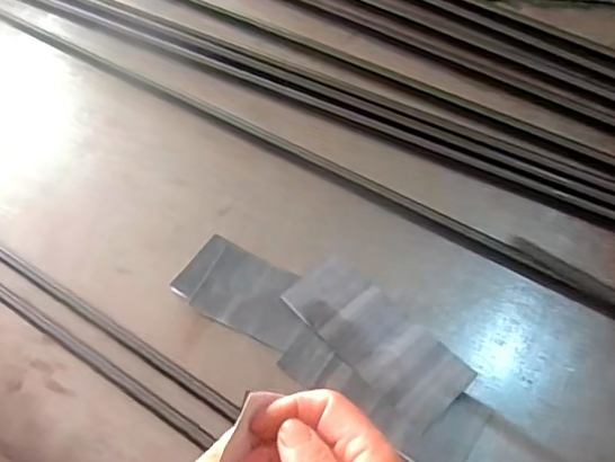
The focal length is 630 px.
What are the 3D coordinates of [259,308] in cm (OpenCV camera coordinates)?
(-4.1, 6.6, 54.3)

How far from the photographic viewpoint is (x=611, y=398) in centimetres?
48.8

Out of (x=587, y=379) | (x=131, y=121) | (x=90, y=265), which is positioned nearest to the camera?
(x=587, y=379)

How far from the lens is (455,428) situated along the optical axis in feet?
1.610

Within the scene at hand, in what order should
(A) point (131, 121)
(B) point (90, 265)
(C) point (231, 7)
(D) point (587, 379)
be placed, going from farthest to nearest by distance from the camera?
(C) point (231, 7) > (A) point (131, 121) > (B) point (90, 265) > (D) point (587, 379)

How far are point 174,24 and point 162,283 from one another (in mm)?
323

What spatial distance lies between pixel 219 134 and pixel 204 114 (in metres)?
0.032

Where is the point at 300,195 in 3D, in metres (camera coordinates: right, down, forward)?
(-0.007, -0.034, 0.602)

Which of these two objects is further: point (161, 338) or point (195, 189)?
point (195, 189)

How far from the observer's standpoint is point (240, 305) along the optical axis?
0.545 metres

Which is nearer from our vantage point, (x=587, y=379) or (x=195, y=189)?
(x=587, y=379)

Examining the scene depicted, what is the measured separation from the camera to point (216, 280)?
0.554 m

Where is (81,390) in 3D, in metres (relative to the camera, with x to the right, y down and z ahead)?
(-0.185, 0.131, 0.520)

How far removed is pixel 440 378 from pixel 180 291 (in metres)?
0.230

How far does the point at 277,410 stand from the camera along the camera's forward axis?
0.316 metres

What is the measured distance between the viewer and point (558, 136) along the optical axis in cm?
62.2

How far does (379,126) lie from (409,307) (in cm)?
20.1

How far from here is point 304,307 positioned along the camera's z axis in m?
0.543

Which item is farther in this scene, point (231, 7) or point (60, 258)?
point (231, 7)

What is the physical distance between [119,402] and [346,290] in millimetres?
208

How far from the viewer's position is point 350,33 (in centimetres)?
70.4

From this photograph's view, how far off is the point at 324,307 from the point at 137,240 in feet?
0.594

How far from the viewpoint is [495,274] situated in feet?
1.792
